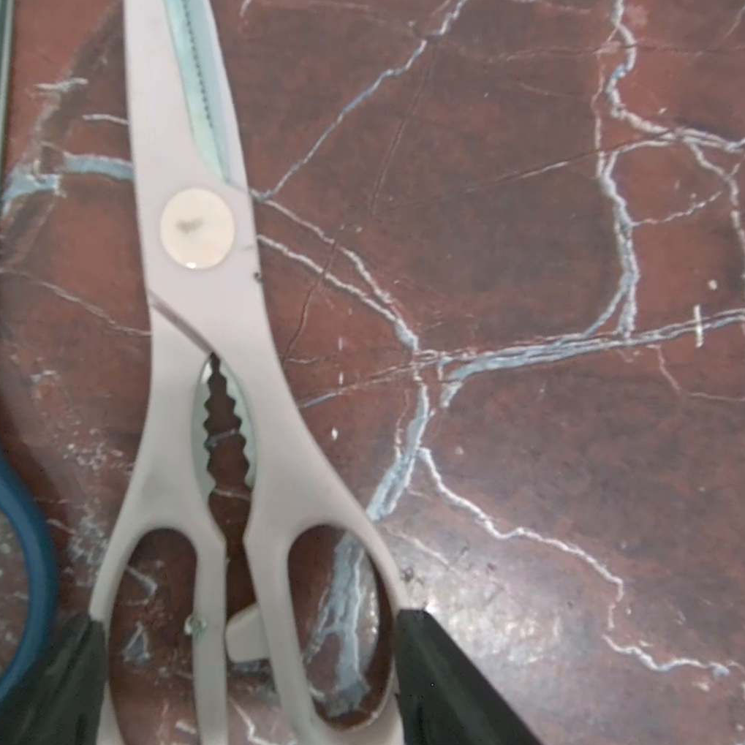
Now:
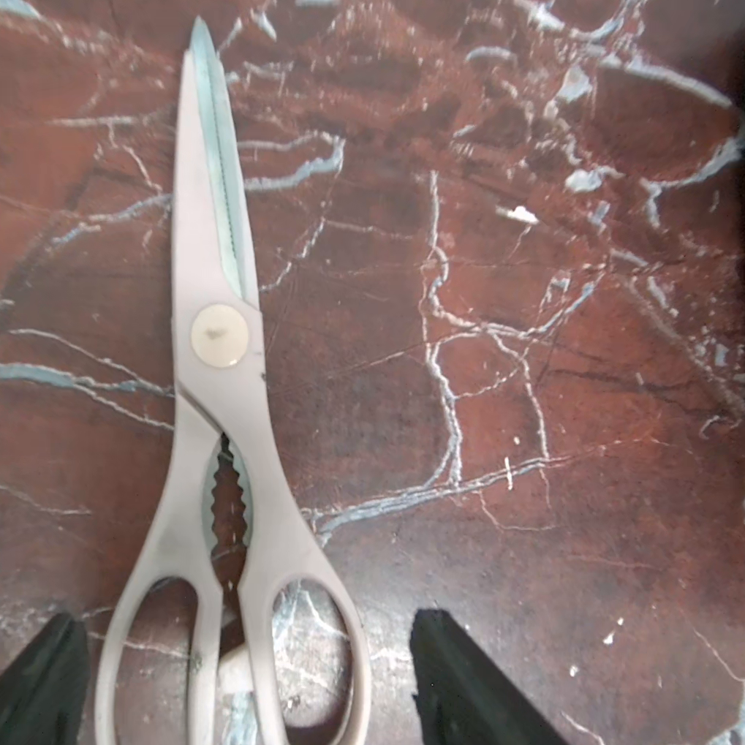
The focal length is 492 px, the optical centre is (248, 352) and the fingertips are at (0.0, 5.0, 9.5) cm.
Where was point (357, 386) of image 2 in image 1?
[503, 203]
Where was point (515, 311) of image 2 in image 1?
[724, 115]
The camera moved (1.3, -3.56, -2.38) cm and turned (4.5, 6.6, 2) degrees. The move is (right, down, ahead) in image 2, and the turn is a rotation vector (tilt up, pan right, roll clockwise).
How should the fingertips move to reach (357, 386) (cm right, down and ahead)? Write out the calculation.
Same point in image 1: (503, 203)
Lens distortion: small
Corrected for the turn = (503, 203) rotated by (-4.5, -6.6, -2) degrees = (426, 243)
Shift in y = 243 − 386 = -143 px
Pixels from centre = 243 − 352 = -109 px
Depth = (focal length × move down − pixels from centre × move ahead) ÷ shift = (492 × (-3.56) − (-109) × (-2.38)) ÷ (-143) = (-1751.52 − 259.42) ÷ (-143) = -2010.94 ÷ (-143) = 14.1 cm
Right of the camera = (x − centre x) × depth ÷ focal length = (357 − 248) × 14.1 ÷ 492 = 3.1 cm
Down from the camera = (y − centre y) × depth ÷ focal length = (386 − 352) × 14.1 ÷ 492 = 1.0 cm
Offset = (right, down, depth) − fingertips = (3.1, 1.0, 14.1) − (0.0, 5.0, 9.5) = (3.1, -4.0, 4.6) cm
Would closing now pinch that exact spot? no
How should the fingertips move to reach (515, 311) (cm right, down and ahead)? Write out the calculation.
Same point in image 1: (724, 115)
Lens distortion: small
Corrected for the turn = (724, 115) rotated by (-4.5, -6.6, -2) degrees = (606, 167)
Shift in y = 167 − 311 = -144 px
Pixels from centre = 167 − 352 = -185 px
Depth = (focal length × move down − pixels from centre × move ahead) ÷ shift = (492 × (-3.56) − (-185) × (-2.38)) ÷ (-144) = (-1751.52 − 440.3) ÷ (-144) = -2191.82 ÷ (-144) = 15.2 cm
Right of the camera = (x − centre x) × depth ÷ focal length = (515 − 248) × 15.2 ÷ 492 = 8.2 cm
Down from the camera = (y − centre y) × depth ÷ focal length = (311 − 352) × 15.2 ÷ 492 = -1.3 cm
Offset = (right, down, depth) − fingertips = (8.2, -1.3, 15.2) − (0.0, 5.0, 9.5) = (8.2, -6.3, 5.7) cm
Would closing now pinch that exact spot? no
